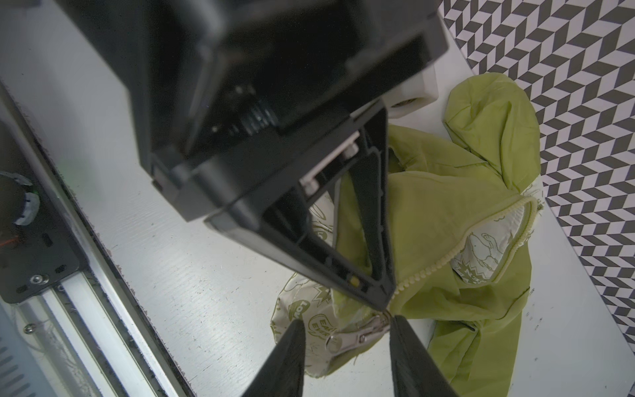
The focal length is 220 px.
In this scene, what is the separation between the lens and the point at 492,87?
405mm

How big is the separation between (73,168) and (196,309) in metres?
0.25

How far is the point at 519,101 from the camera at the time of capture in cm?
37.4

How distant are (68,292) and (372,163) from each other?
16.01 inches

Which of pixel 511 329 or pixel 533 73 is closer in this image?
pixel 511 329

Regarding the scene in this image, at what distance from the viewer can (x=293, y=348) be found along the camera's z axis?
7.8 centimetres

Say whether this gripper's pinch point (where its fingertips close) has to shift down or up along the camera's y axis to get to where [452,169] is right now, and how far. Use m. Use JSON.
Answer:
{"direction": "up", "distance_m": 0.108}

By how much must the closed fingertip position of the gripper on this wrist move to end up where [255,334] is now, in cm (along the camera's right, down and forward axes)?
(-10.7, 12.4, 21.8)

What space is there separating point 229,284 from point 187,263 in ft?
0.21

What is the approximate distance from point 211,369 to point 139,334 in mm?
101

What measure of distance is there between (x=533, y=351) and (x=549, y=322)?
71mm

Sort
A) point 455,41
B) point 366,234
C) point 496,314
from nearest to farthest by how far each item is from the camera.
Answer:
point 366,234 < point 496,314 < point 455,41

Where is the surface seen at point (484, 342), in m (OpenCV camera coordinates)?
(0.240, 0.206, 0.349)

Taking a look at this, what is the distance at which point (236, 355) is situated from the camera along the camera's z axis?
0.30m

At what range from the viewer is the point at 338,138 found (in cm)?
7.1

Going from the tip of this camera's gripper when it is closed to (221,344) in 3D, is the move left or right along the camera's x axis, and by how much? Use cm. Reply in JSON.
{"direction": "left", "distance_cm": 15.0}

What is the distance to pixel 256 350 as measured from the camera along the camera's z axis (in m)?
0.31

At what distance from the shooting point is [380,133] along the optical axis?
94mm

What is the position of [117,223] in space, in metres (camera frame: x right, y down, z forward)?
(-0.295, 0.025, 0.304)

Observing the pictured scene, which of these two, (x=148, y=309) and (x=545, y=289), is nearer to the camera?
(x=148, y=309)

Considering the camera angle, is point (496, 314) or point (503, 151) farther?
point (503, 151)

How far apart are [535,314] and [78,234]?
759 mm

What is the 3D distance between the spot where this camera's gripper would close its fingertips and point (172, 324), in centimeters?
30.5

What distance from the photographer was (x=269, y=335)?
0.32 metres

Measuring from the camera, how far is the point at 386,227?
108 mm

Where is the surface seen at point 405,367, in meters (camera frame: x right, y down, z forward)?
(0.022, 0.046, 0.066)

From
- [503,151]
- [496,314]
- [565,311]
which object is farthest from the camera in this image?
[565,311]
